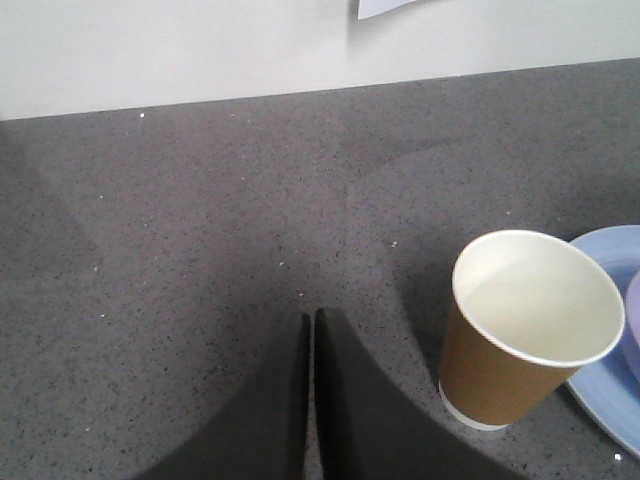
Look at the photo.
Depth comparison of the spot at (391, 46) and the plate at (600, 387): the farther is the spot at (391, 46).
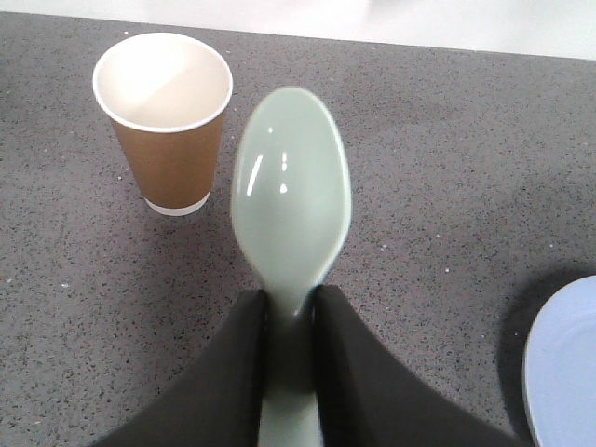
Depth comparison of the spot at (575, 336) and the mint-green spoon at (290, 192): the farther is the spot at (575, 336).
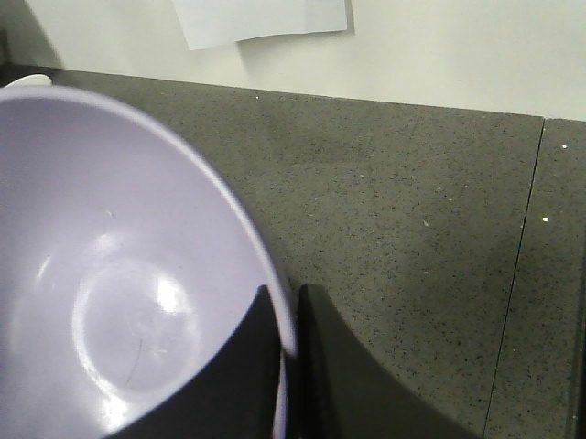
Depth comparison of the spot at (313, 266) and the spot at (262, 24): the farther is the spot at (262, 24).
